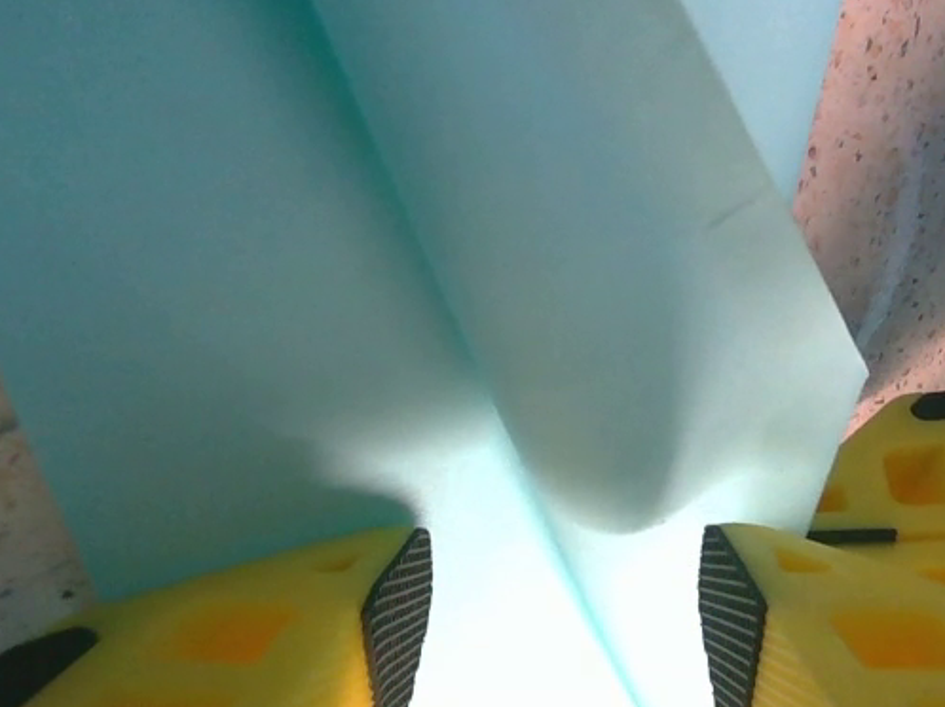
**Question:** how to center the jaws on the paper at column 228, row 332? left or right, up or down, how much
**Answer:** Left 3.0 centimeters, up 3.9 centimeters

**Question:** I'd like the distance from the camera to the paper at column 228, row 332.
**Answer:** 6.5 centimeters

